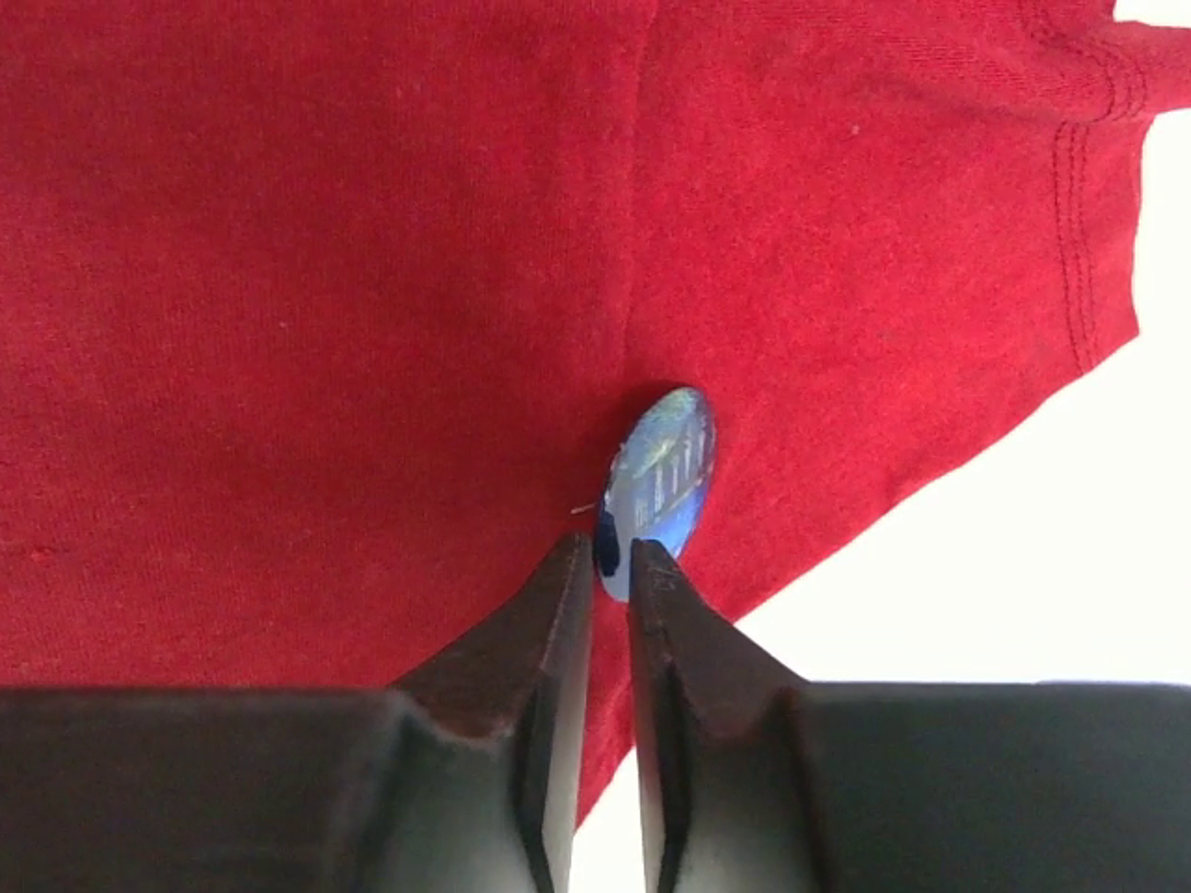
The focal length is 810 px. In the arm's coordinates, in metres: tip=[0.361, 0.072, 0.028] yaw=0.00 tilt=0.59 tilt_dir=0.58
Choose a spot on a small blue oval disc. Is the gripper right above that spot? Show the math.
Small blue oval disc: at (659, 482)
Going straight down, the gripper lands at: (569, 501)
Offset right in the image ≈ 0.014 m
Offset up in the image ≈ 0.007 m
Image right, in the arm's axes = (cos(yaw), sin(yaw)) = (cos(0.00), sin(0.00)) = (1.000, 0.000)
Image up, in the arm's axes = (-sin(yaw), cos(yaw)) = (0.000, 1.000)
Move = offset right × image right + offset up × image up = 0.014 × (1.000, 0.000) + 0.007 × (0.000, 1.000) = (0.014, 0.007) m
Goal = tip + move = (0.361, 0.072) + (0.014, 0.007) = (0.375, 0.079) m
Length of the move = √(0.014² + 0.007²) = 0.016 m
Lined up (within 0.02 m)? 0.016 < 0.02, so yes
